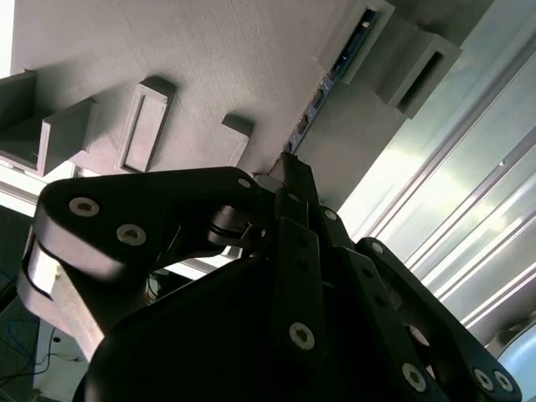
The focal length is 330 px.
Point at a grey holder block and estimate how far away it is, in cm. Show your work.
Position in the image: (153, 95)
Edges: (127, 120), (161, 131)
Span in the image = √((161 − 127)² + (131 − 120)²) = 36 px
Physical span ≈ 1.8 cm
Depth = focal length × physical span ÷ span in the image = 330 × 1.8 ÷ 36 = 16.5 cm
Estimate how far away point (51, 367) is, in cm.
164.7
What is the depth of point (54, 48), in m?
0.17
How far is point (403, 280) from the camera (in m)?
0.11
